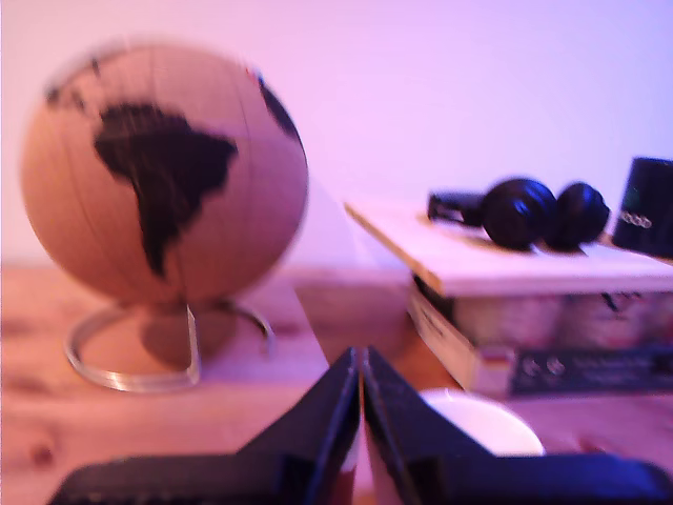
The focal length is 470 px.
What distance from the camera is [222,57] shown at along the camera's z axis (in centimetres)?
40.3

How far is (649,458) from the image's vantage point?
412mm

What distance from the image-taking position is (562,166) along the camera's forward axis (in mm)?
829

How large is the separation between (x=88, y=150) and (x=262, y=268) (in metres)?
0.17

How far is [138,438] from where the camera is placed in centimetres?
38.4

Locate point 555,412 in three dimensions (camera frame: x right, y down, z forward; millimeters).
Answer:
(201, 147, 464)

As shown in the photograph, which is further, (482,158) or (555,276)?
(482,158)

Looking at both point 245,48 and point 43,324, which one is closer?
point 43,324

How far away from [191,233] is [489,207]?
0.942 ft

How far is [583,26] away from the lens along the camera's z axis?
0.75 m

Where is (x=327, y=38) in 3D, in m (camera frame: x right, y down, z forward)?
(-0.030, -0.324, 0.691)

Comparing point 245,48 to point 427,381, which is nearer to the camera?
point 427,381

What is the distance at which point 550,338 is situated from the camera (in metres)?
0.48

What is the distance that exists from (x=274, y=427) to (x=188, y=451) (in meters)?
0.33

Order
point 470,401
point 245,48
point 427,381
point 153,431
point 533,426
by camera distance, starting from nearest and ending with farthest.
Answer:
point 470,401 < point 153,431 < point 533,426 < point 427,381 < point 245,48

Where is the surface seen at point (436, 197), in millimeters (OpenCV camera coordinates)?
(108, -80, 583)

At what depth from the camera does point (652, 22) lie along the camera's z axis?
2.509 feet

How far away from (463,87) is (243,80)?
45.2cm

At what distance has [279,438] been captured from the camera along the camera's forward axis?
3.31 inches

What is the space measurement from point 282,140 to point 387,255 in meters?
0.44

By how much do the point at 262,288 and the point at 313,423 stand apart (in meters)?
0.62

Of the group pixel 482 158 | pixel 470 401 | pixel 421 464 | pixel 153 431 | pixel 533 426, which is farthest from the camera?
pixel 482 158

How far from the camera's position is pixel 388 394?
0.332ft
